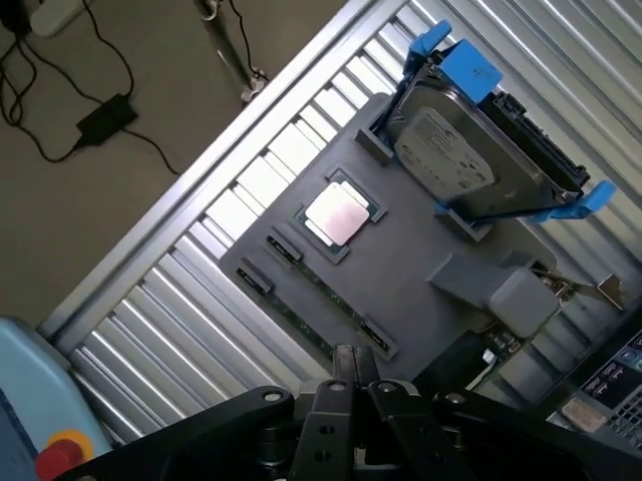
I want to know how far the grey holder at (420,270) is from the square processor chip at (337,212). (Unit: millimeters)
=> approx. 87 mm
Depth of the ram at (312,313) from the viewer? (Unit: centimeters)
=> approx. 34.0 cm
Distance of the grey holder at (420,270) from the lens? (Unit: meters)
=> approx. 0.338 m
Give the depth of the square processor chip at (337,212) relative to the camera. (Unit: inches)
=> approx. 12.7 in
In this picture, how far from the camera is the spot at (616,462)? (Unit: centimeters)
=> approx. 7.6 cm
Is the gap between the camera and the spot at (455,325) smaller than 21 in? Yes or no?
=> yes
